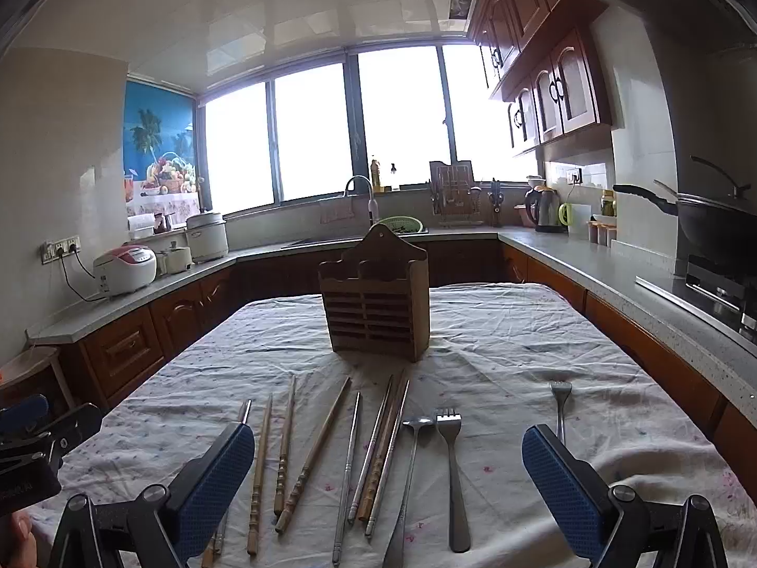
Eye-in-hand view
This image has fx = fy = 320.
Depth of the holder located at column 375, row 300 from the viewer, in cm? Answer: About 44.4 cm
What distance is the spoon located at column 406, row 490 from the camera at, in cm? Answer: About 24.1 cm
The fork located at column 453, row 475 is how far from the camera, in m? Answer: About 0.249 m
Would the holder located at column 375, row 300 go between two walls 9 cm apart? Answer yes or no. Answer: No
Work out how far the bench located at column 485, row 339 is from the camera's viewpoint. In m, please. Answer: About 0.492 m
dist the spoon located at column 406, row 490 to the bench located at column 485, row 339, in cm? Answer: About 31.1 cm
